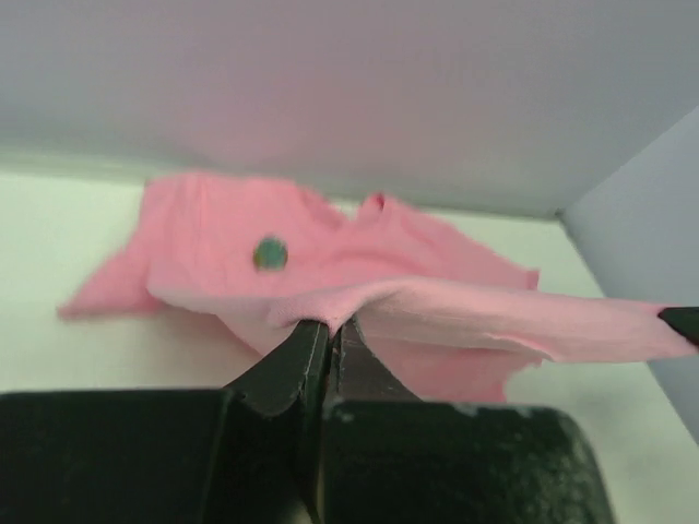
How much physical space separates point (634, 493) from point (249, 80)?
68.9 cm

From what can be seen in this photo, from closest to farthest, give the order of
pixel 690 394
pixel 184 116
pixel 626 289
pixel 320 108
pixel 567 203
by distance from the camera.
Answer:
1. pixel 184 116
2. pixel 320 108
3. pixel 690 394
4. pixel 626 289
5. pixel 567 203

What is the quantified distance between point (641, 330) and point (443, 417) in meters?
0.42

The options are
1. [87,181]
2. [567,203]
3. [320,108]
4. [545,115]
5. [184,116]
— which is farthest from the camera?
[567,203]

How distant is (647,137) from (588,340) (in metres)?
0.64

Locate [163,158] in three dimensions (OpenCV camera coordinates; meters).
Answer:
(-0.210, -0.123, 0.488)

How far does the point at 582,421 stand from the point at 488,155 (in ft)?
1.37

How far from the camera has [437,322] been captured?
8.43 inches

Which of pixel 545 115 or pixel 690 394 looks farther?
pixel 690 394

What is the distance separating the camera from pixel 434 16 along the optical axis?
0.45 m

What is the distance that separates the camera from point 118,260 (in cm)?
40.2

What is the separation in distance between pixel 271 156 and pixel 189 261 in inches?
8.09

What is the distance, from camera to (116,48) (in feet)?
1.31

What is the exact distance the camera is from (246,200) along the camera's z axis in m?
0.51

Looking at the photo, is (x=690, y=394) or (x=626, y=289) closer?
(x=690, y=394)

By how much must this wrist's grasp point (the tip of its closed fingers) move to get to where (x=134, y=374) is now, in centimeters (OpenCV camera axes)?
(-17.4, 7.4, 21.1)

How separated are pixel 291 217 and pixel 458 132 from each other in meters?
0.29

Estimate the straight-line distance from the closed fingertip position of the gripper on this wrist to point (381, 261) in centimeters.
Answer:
41.1

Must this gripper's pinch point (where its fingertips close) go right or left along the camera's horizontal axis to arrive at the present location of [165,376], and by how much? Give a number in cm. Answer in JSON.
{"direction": "left", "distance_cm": 15.3}

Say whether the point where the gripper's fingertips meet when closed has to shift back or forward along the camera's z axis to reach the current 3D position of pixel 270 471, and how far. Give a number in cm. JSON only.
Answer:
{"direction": "back", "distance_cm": 9.6}

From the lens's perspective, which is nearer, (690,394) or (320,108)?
(320,108)

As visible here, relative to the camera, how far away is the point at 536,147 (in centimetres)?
71.1

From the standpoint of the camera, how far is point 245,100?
0.49m

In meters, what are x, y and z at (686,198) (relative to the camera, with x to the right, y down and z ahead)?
(0.591, -0.120, 0.739)

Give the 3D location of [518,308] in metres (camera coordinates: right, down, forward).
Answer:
(0.105, 0.025, 0.263)

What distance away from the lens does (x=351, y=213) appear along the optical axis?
0.59 m

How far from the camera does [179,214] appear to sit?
1.502 feet
